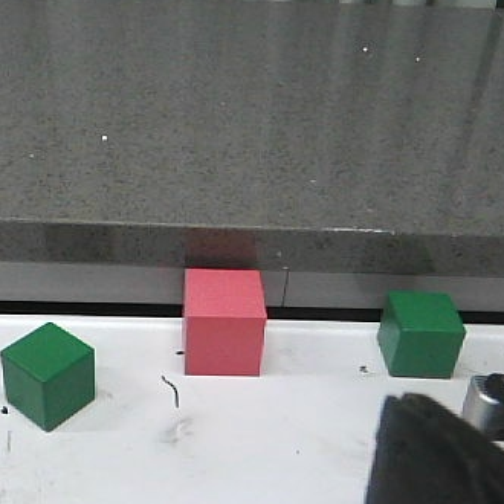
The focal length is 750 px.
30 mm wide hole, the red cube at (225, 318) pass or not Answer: no
